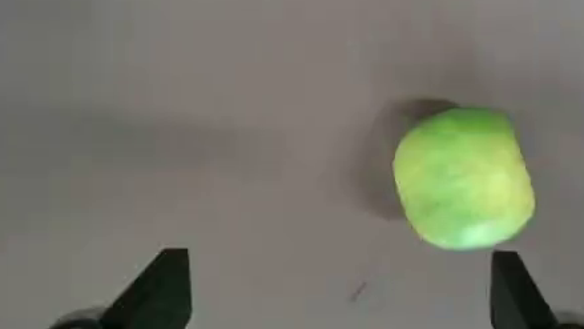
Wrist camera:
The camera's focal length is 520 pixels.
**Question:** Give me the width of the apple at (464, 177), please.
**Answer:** 7.1 cm

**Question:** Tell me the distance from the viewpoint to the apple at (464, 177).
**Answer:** 26.9 cm

